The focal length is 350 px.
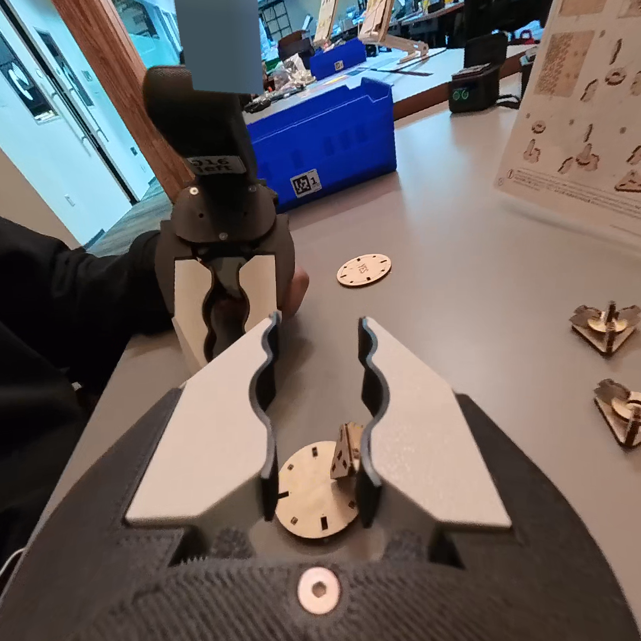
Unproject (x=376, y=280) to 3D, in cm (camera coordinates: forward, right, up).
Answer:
(32.2, 5.1, 3.4)

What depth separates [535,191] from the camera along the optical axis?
312mm

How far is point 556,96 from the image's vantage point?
289 millimetres

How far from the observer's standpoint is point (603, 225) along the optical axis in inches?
10.45

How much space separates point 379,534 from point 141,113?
6.792 ft

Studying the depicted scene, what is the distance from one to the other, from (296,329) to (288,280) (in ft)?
0.242

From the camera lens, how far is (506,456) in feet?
0.238

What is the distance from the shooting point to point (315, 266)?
382mm

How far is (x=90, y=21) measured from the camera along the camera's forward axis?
1.529 metres

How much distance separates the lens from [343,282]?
1.086 ft

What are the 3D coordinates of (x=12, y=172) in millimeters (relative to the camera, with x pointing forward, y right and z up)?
(3279, -2774, 1310)

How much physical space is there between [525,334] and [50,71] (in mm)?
5737

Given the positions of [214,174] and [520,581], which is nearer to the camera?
[520,581]

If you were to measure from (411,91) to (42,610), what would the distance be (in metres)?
0.952

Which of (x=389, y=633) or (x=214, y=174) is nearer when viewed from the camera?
(x=389, y=633)

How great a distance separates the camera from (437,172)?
474 millimetres

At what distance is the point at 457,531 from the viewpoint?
0.193 ft

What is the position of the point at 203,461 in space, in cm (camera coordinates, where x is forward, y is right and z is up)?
(7.1, -2.5, -3.0)

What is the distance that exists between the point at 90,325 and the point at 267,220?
0.895 feet

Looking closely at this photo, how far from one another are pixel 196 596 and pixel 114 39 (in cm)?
211.3
